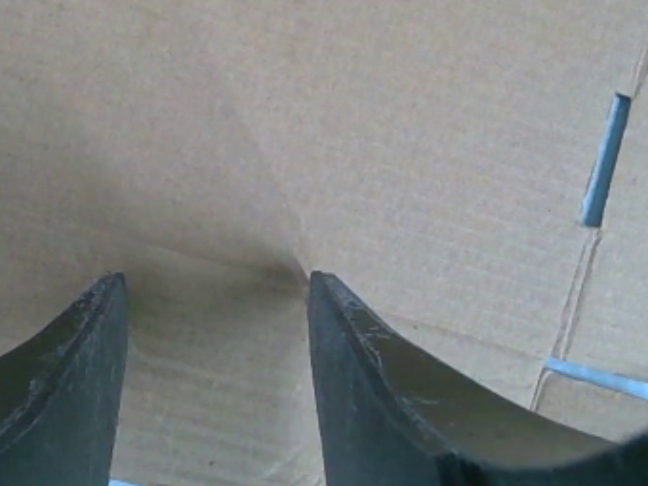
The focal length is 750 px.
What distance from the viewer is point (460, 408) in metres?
0.082

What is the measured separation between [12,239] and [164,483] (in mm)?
60

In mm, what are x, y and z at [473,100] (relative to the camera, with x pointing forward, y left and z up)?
(163, -32, 31)

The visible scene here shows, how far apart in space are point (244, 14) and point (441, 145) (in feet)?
0.166

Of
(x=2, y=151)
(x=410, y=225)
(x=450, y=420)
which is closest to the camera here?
(x=450, y=420)

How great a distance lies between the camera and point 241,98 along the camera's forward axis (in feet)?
0.498

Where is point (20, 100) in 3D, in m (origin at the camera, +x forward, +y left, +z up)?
(0.142, 0.062, 0.029)

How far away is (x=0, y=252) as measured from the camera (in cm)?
14.3

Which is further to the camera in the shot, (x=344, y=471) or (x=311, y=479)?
(x=311, y=479)

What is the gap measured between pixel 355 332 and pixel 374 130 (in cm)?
6.3

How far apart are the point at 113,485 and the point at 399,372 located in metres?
0.086

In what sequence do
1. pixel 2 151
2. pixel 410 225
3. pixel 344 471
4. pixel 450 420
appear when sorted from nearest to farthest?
1. pixel 450 420
2. pixel 344 471
3. pixel 2 151
4. pixel 410 225

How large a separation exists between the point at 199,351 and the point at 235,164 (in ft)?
0.129

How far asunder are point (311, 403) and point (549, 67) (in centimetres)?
9.0

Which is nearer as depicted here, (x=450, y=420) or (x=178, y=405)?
(x=450, y=420)

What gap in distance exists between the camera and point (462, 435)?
70 millimetres

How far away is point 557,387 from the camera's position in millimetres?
170

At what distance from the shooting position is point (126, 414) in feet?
0.495

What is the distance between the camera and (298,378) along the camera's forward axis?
159 millimetres

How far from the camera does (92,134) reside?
145 millimetres

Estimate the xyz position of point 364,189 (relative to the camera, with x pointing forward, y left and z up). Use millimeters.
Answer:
(159, -9, 11)

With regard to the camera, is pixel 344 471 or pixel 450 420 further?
pixel 344 471

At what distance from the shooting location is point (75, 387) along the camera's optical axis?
0.095 metres
